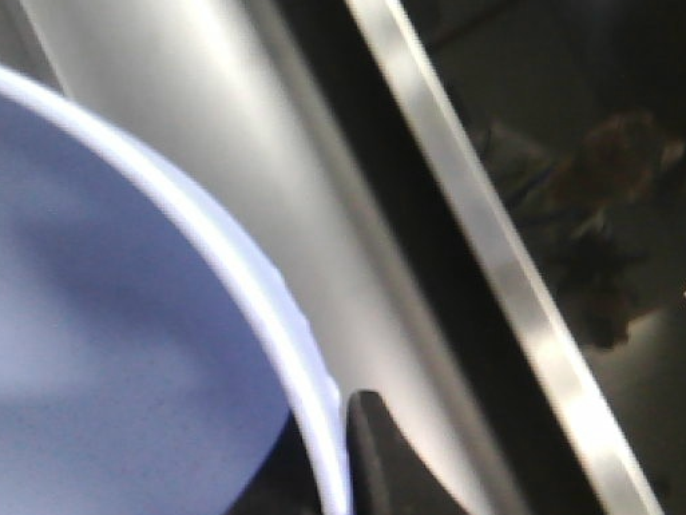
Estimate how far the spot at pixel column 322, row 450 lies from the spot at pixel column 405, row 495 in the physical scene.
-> 1.2cm
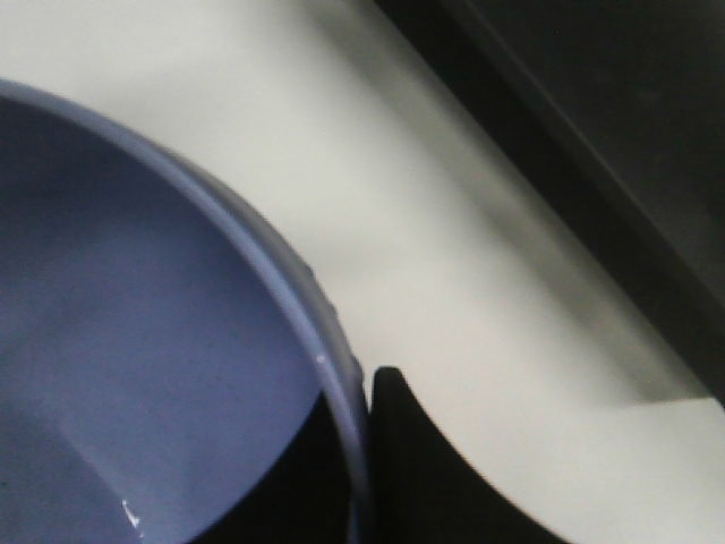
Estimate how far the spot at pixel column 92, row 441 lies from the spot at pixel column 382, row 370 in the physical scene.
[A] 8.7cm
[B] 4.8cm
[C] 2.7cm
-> A
